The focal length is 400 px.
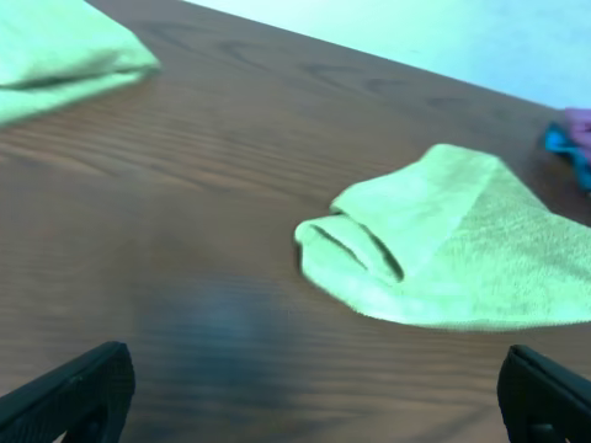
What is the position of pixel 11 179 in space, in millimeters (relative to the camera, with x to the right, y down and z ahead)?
(-195, -29, 281)

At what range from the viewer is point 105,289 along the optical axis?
25.1 cm

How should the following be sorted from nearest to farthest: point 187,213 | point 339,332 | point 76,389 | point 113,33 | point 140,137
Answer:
point 76,389 < point 339,332 < point 187,213 < point 140,137 < point 113,33

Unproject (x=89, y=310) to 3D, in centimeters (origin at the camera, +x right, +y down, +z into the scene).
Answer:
(-12.2, 5.3, 24.0)

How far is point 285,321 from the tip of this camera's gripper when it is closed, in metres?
0.184

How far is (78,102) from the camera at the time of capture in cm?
34.9

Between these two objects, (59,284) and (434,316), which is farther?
(434,316)

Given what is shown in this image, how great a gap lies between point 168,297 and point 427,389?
0.189m

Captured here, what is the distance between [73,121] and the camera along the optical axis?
334mm

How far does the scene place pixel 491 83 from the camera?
741mm

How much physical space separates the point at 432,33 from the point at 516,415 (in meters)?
0.702

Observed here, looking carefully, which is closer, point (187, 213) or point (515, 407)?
point (515, 407)

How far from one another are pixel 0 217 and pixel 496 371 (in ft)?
1.208

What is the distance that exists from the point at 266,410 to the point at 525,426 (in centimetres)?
17.9

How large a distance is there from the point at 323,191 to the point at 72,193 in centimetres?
20.4

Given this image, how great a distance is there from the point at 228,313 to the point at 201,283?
2.8cm

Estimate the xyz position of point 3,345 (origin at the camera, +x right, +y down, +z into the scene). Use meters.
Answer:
(-0.154, 0.065, 0.215)

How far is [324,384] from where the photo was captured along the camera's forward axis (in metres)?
0.255

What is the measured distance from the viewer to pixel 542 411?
76 millimetres

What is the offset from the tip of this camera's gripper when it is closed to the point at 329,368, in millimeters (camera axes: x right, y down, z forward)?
(20, 63, 168)

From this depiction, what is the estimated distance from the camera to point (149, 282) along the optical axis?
0.263 m

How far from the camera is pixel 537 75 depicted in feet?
2.446

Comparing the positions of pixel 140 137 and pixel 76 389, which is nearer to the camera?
pixel 76 389

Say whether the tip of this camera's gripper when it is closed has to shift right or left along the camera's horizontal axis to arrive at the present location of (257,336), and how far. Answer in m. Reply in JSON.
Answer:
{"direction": "left", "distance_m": 0.027}

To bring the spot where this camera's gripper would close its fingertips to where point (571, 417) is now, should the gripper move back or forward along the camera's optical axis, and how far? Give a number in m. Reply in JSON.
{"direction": "back", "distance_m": 0.028}

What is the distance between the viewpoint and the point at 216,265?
0.945ft

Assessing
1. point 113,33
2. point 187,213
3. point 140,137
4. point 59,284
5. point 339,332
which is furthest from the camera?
point 113,33
